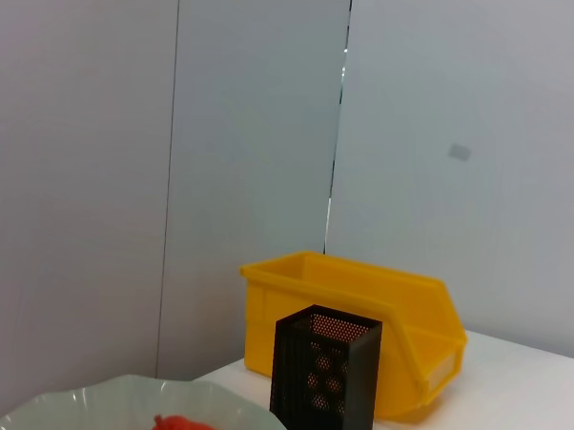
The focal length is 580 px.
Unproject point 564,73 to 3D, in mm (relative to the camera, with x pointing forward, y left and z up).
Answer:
(786, -369, 188)

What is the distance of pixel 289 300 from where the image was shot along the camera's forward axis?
23.62 inches

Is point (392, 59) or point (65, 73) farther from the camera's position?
point (392, 59)

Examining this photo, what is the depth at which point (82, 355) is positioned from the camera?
55.0 cm

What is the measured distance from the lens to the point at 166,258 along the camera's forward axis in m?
0.628

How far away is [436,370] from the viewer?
56.3cm

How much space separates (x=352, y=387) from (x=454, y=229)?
46.1 centimetres

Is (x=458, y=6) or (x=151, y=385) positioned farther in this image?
(x=458, y=6)

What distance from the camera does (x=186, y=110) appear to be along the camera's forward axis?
0.618m

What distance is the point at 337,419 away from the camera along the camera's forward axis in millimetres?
471

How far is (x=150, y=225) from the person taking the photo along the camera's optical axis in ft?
1.963

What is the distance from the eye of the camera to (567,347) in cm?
82.2

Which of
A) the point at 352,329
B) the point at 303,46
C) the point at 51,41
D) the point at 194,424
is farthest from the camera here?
the point at 303,46

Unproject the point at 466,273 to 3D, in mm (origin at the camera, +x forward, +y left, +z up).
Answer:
(873, -267, -87)

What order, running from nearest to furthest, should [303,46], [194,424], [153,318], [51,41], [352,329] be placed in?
[194,424]
[51,41]
[352,329]
[153,318]
[303,46]

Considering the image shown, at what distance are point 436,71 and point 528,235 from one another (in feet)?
0.890

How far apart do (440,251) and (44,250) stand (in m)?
0.589

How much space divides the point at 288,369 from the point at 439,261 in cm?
46.4

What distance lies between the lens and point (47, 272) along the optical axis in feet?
1.645

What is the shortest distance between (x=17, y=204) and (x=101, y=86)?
0.424 ft

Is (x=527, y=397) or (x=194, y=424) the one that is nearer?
(x=194, y=424)

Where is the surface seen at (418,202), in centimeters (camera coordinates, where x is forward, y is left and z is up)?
(89.3, -20.0, 1.9)

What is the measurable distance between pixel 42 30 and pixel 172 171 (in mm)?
196
